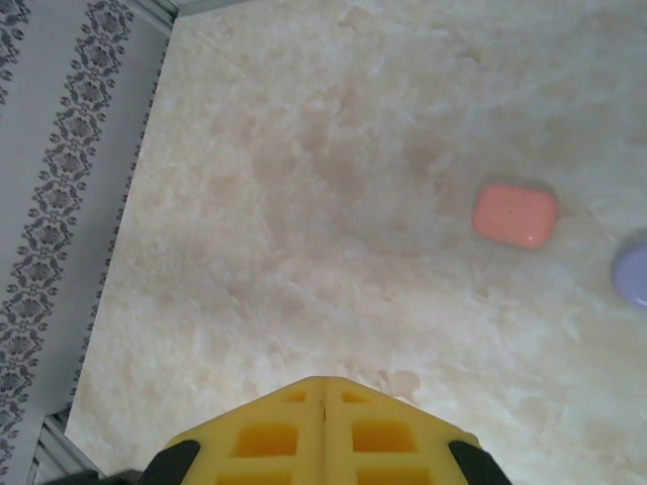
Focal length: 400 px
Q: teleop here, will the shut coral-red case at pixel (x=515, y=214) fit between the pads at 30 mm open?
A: Nope
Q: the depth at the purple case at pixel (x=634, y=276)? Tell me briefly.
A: Approximately 263 mm.
